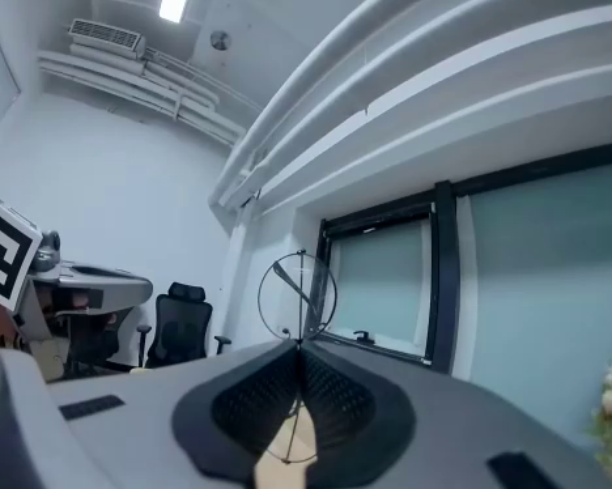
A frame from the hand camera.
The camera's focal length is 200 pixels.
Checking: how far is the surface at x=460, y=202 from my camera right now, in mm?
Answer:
Roughly 847 mm from the viewpoint.
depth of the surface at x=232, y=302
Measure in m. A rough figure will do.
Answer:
It's roughly 1.76 m from the lens.
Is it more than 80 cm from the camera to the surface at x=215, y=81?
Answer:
yes
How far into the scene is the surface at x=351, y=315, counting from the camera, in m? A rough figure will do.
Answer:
About 1.23 m.
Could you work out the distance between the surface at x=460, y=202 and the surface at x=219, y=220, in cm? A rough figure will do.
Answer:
Somewhere around 222 cm.
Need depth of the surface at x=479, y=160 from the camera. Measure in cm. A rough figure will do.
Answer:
It's roughly 67 cm from the lens.
